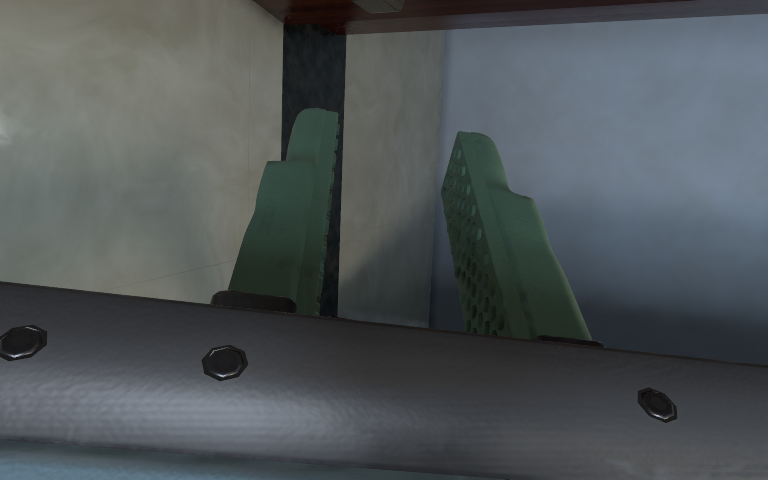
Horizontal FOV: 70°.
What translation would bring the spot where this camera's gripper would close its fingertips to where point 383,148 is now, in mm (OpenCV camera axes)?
(-4, -322, 1927)

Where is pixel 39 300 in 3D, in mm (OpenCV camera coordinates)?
(-39, 7, 62)

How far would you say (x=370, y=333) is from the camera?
0.218ft

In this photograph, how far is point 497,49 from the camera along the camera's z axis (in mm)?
2580

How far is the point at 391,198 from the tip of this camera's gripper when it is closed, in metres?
2.057

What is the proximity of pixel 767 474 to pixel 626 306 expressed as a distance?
266.8 centimetres

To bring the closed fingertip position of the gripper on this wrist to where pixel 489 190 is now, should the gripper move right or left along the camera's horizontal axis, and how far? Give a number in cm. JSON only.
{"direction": "right", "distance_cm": 2.1}

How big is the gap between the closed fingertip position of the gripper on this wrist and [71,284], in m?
0.914

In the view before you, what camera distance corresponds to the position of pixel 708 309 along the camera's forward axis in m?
2.371

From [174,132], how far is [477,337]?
44.06 inches

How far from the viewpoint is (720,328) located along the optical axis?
7.750 ft

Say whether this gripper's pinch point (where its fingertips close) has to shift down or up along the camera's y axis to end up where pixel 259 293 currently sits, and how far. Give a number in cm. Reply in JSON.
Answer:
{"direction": "down", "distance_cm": 3.2}

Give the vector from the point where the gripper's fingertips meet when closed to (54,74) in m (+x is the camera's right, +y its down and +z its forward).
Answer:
(-0.506, -0.229, 0.689)

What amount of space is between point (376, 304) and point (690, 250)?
1.385 m

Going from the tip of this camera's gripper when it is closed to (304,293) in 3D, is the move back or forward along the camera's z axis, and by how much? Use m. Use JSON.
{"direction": "back", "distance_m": 0.062}

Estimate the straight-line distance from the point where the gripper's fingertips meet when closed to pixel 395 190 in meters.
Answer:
2.094

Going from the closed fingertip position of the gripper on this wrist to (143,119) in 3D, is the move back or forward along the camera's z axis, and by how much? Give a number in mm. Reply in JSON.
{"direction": "forward", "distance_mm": 855}

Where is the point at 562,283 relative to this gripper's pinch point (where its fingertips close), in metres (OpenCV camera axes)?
(0.031, 0.032, -0.050)

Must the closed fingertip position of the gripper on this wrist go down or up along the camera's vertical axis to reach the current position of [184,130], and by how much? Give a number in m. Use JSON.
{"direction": "up", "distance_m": 0.196}

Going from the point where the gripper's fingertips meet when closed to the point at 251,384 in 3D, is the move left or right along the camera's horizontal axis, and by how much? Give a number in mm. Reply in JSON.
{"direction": "left", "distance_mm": 16}
